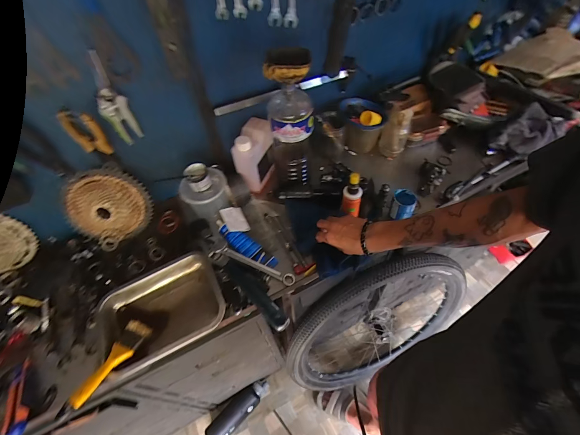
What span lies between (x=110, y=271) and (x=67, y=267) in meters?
0.108

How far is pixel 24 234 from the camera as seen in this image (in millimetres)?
657

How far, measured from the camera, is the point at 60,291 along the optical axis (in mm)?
647

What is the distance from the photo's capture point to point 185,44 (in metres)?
0.553

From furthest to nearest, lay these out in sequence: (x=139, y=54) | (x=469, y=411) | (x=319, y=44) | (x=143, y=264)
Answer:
(x=319, y=44) > (x=143, y=264) > (x=139, y=54) > (x=469, y=411)

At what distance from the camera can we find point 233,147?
27.72 inches

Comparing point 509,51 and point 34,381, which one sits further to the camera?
point 509,51

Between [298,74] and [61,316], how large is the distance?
0.723 m

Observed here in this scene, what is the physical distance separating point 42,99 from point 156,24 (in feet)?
0.814

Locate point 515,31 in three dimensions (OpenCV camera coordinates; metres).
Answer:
(0.769, -0.635, 0.961)

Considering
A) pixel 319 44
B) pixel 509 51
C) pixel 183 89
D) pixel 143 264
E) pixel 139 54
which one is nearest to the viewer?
pixel 139 54

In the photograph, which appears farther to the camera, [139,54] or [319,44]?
[319,44]

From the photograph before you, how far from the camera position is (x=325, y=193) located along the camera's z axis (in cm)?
76.5

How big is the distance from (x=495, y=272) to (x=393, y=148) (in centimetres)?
115.1

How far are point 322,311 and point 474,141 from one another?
2.271 feet

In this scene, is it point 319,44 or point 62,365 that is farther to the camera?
point 319,44

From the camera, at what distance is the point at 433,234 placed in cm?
48.8

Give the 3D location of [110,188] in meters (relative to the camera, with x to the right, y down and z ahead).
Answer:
(-0.419, -0.068, 0.654)

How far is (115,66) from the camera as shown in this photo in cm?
51.8

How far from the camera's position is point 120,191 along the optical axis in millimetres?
666

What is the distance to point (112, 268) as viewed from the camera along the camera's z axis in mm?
673

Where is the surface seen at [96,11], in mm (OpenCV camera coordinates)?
(-313, -332, 455)

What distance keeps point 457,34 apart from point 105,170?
1067 mm
